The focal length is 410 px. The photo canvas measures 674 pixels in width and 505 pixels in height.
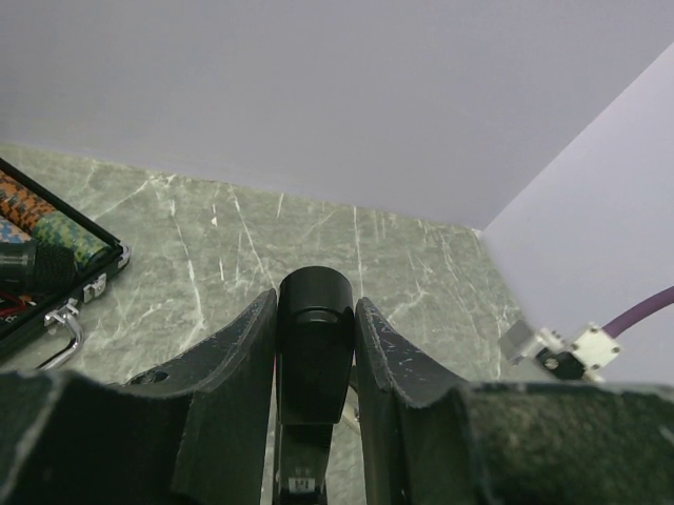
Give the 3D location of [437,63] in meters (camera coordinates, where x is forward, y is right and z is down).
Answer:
(0.598, 0.149, -0.280)

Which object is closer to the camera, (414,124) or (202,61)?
(202,61)

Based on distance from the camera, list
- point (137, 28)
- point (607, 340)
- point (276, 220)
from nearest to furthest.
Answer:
point (607, 340), point (137, 28), point (276, 220)

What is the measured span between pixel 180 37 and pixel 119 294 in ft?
1.008

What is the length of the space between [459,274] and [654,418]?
802 millimetres

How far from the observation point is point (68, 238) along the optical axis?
425 millimetres

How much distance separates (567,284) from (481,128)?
0.343 m

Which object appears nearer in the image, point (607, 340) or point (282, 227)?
point (607, 340)

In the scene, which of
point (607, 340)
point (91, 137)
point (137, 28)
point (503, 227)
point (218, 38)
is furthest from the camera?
point (503, 227)

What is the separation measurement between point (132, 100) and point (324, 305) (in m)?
0.520

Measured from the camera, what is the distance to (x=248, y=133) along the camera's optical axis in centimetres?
60.7

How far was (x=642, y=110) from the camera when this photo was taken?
27.60 inches

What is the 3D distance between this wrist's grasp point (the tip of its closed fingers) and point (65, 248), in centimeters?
34.9

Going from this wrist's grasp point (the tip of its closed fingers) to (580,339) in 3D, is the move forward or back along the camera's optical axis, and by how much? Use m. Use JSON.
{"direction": "forward", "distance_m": 0.060}

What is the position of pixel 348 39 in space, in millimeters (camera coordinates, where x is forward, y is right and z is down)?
(536, 16, -282)

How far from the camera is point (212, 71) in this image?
20.59 inches

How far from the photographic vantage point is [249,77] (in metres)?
0.541

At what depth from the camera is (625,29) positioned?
0.634 meters

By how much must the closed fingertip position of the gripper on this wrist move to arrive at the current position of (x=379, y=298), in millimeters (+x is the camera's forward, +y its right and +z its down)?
(505, 76, 51)

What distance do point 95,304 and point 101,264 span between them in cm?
4.5

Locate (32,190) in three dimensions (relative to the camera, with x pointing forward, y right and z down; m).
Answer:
(0.457, -0.340, -0.072)

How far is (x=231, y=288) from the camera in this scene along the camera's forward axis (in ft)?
1.758

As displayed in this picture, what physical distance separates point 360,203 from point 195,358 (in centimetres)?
72.1

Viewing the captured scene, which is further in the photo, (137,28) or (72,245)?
(137,28)

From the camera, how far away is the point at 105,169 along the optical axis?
567mm

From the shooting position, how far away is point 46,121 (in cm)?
51.7

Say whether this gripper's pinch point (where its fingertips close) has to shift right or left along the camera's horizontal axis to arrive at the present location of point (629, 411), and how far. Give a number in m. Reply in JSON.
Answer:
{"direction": "right", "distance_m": 0.031}
